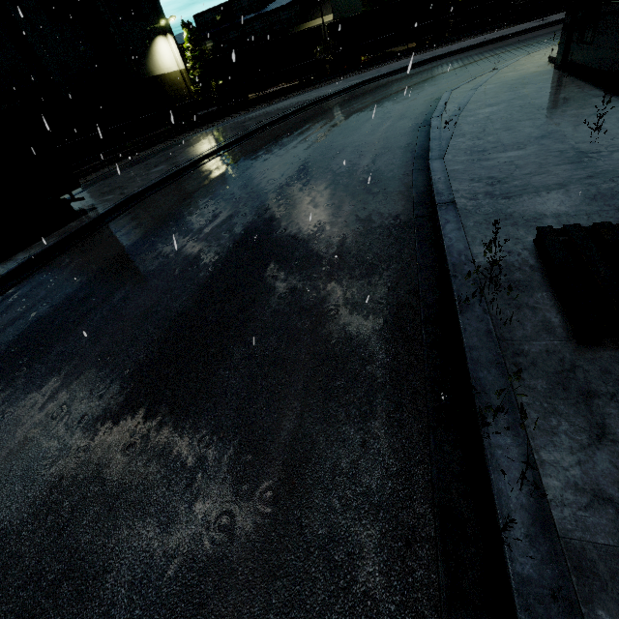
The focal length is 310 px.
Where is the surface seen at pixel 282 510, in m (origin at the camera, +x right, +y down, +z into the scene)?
(-0.24, 1.77, 2.74)

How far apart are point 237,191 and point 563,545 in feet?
35.8

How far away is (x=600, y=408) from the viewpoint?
2.51m

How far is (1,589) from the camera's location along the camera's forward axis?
2791 mm

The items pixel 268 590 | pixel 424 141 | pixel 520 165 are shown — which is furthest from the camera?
pixel 424 141

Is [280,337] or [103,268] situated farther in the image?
[103,268]

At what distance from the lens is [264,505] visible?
9.20ft

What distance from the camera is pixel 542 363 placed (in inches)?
115

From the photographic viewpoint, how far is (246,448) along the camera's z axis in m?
3.27

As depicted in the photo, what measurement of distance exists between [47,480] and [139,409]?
1.13 metres

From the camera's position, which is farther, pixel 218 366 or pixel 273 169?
pixel 273 169

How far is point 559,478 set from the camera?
222cm

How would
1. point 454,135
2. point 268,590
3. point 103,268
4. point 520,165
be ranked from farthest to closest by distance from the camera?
point 454,135 → point 103,268 → point 520,165 → point 268,590

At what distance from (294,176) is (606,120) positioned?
784cm

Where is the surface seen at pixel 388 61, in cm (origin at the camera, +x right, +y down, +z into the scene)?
(780, -2454, 3061)

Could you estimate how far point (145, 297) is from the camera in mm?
6316

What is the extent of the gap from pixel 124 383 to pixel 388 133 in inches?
458

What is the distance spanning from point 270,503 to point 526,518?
6.51ft

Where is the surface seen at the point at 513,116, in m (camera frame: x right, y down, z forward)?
(5.68, -5.39, 8.64)

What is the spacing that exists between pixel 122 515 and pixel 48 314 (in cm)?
568

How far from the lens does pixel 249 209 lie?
883 centimetres

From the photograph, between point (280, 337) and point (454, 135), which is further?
point (454, 135)

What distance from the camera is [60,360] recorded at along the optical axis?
533 cm
